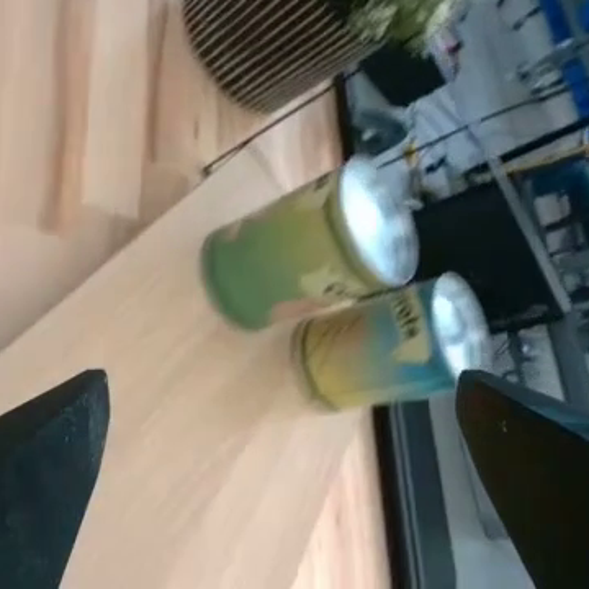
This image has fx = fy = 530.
Tell me if the can at pixel (323, 247) would slide into a 0.03 m opening without touching the sides.
Answer:
no
Roughly how long would you say the can at pixel (323, 247) is in metres?
Answer:
about 0.119 m
